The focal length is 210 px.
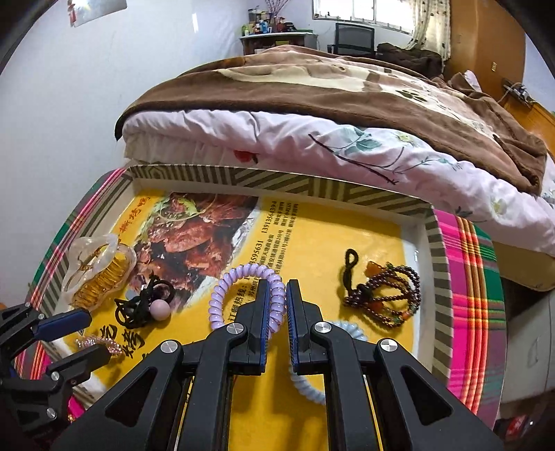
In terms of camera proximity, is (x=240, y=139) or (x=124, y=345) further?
(x=240, y=139)

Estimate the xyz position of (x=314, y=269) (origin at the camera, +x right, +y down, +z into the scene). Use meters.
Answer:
(0.028, 0.026, 0.151)

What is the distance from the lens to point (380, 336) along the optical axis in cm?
11.8

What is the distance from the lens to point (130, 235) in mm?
185

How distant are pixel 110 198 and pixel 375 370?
279 millimetres

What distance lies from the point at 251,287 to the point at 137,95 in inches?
61.00

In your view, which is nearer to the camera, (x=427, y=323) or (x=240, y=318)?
(x=240, y=318)

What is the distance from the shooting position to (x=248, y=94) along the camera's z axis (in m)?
0.502

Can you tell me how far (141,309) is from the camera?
12.0 centimetres

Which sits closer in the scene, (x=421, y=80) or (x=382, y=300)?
(x=382, y=300)

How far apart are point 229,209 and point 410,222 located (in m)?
0.163

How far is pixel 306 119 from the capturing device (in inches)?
15.90

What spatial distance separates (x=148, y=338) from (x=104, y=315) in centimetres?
5.8

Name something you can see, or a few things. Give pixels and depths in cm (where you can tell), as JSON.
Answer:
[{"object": "tray", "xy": [442, 263], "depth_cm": 11.2}, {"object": "bed", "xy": [312, 138], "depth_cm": 38.5}, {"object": "purple coil hair tie", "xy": [219, 298]}, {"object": "blue coil tie", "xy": [350, 330]}]

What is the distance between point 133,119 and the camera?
1.634 ft

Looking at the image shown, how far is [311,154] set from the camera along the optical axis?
0.396 meters

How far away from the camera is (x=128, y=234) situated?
186 mm

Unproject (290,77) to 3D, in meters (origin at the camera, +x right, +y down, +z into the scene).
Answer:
(0.052, -0.551, 0.613)
